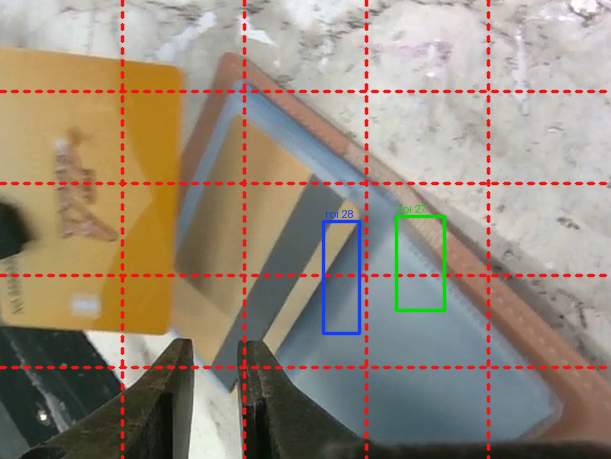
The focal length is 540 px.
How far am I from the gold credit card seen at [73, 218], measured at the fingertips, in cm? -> Looks like 5.4 cm.
